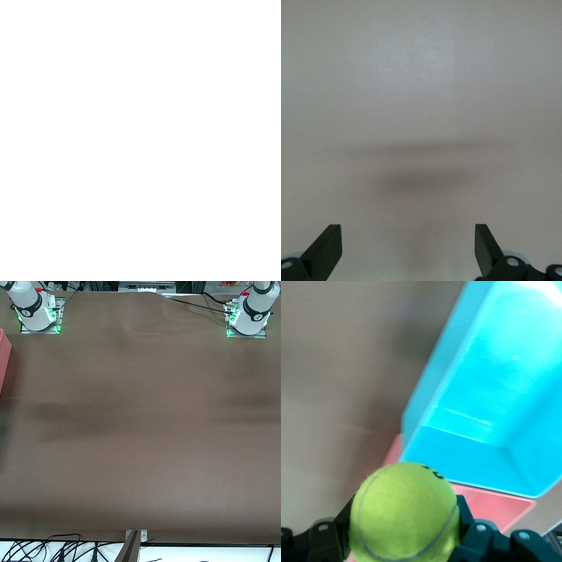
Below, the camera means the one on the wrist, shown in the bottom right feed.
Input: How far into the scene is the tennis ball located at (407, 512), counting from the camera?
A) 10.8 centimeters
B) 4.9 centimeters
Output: A
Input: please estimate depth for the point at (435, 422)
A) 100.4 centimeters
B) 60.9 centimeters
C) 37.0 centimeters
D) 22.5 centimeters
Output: C
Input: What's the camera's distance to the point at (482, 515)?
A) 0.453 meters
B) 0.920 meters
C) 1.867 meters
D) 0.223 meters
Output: A
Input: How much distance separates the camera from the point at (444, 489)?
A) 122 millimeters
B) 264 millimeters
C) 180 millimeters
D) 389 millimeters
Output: A
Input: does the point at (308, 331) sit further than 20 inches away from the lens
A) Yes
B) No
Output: B
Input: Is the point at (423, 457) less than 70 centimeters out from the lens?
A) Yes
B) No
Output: A
